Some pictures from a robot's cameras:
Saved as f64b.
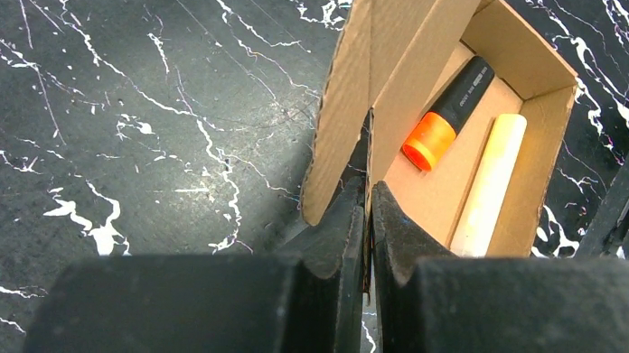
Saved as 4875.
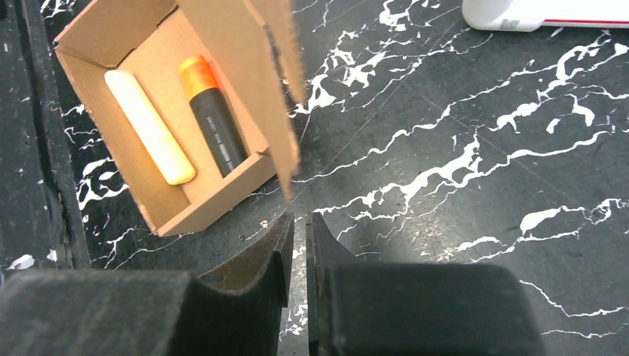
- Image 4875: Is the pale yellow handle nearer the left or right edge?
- left
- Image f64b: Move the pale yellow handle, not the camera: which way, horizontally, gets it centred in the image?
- left
